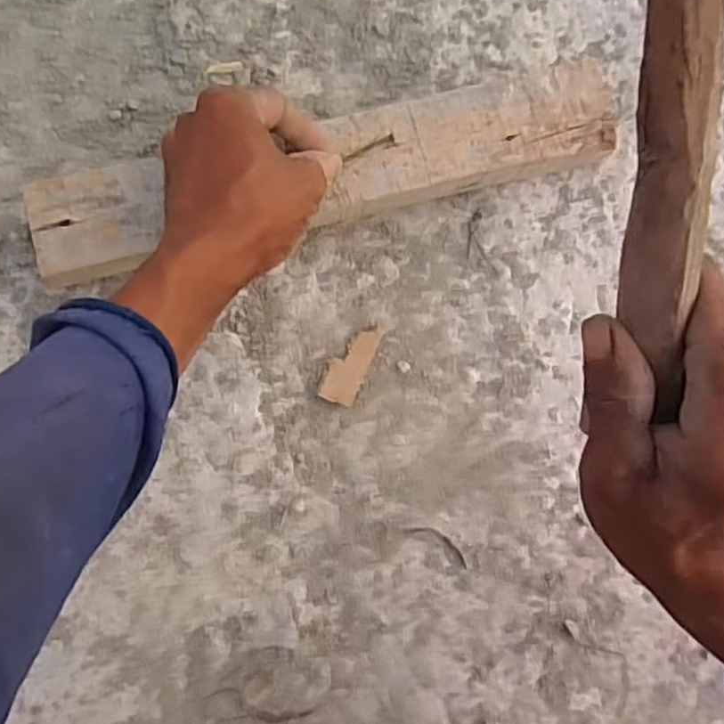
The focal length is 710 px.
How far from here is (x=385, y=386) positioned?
0.466 meters

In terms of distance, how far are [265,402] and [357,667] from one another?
0.595 ft

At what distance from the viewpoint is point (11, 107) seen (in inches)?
17.18

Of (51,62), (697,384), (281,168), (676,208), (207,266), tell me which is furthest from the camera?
(51,62)

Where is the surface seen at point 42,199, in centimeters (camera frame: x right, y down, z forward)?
(-17.9, -9.1, 39.7)

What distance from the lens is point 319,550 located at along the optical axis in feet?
1.490

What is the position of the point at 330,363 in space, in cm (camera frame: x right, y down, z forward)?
(-2.0, 0.1, 45.9)

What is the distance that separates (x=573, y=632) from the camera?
476mm

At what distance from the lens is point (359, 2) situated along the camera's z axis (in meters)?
0.468

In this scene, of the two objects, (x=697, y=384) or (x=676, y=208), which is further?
(x=697, y=384)

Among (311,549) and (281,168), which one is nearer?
(281,168)

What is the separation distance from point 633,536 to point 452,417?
0.206 metres

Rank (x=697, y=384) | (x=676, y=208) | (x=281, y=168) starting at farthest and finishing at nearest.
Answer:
(x=281, y=168) → (x=697, y=384) → (x=676, y=208)

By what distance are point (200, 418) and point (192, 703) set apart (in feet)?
0.581

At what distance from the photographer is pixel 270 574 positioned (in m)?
0.450

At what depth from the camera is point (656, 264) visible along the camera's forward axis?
0.224 m

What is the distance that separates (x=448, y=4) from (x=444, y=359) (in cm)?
23.6

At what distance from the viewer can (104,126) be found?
443mm

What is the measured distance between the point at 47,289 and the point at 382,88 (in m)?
0.250

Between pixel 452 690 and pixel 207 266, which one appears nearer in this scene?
pixel 207 266

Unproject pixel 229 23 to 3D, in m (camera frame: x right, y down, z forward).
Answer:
(-0.085, -0.216, 0.454)

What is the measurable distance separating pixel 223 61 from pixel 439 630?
15.49 inches

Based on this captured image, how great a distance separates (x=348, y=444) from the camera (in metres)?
0.463
